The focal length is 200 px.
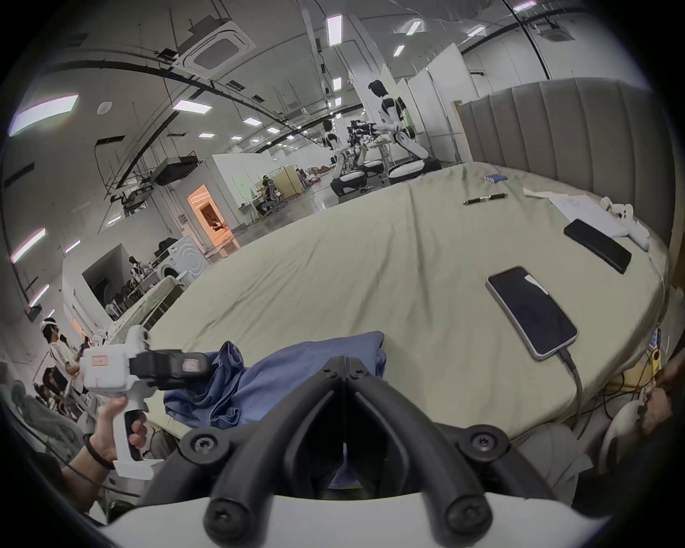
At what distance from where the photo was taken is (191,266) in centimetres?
242.0

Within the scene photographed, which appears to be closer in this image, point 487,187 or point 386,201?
point 487,187

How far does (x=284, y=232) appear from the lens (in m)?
1.066

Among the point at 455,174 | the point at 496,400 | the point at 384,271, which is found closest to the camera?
the point at 496,400

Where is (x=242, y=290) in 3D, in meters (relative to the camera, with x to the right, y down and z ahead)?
(-0.319, 0.053, 0.600)

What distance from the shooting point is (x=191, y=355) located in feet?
0.712

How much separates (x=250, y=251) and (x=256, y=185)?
803.6 centimetres

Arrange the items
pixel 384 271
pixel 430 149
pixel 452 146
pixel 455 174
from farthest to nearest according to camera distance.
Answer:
pixel 430 149
pixel 452 146
pixel 455 174
pixel 384 271

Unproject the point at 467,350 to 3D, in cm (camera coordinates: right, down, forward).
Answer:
(14.3, 8.7, 19.5)

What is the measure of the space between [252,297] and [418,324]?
449mm

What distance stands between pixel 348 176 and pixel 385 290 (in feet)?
12.579

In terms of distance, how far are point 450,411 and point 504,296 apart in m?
0.167

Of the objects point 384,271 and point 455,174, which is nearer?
point 384,271

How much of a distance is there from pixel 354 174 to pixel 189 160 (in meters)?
6.152

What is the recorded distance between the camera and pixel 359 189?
3.680 metres

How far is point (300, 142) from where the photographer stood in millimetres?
7055

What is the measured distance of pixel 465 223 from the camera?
1.347ft

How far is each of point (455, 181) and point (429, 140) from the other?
3.686m

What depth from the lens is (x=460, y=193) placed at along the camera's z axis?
57.3cm

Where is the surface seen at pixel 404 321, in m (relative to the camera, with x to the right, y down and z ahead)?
(0.087, 0.066, 0.271)

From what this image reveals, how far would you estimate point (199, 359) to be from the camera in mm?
217

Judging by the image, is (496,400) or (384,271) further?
(384,271)

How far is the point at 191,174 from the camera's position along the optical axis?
5.653 m
